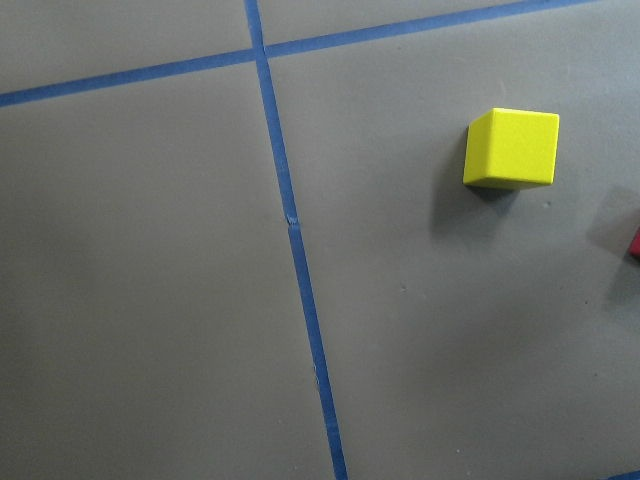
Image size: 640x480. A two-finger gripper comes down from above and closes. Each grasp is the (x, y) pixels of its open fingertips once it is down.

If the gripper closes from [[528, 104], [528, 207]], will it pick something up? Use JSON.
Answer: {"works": true}

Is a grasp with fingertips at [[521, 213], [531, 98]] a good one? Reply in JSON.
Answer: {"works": true}

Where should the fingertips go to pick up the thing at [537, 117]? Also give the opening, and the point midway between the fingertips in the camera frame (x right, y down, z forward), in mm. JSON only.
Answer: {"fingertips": [[497, 206], [515, 100]], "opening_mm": 81, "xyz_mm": [141, -67, 353]}

